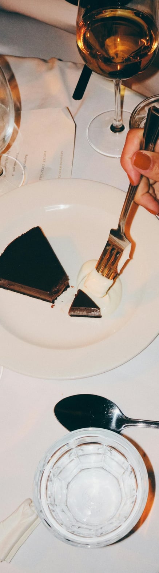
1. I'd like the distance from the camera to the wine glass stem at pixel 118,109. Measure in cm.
60.2 cm.
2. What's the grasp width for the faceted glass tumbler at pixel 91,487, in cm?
8.6 cm.
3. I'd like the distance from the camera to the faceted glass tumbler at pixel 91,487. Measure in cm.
46.7 cm.
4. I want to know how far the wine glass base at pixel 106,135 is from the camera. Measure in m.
0.626 m.
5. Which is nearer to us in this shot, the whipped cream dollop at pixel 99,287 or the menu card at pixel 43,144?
The whipped cream dollop.
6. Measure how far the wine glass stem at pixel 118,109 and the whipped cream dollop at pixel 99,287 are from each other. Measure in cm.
19.2 cm.
